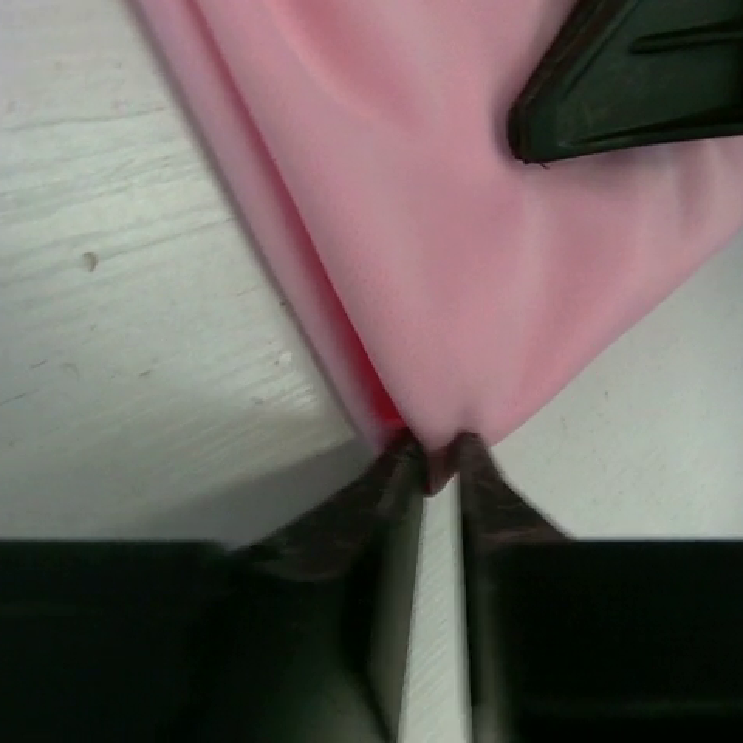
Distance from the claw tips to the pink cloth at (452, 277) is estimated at 0.042 meters.
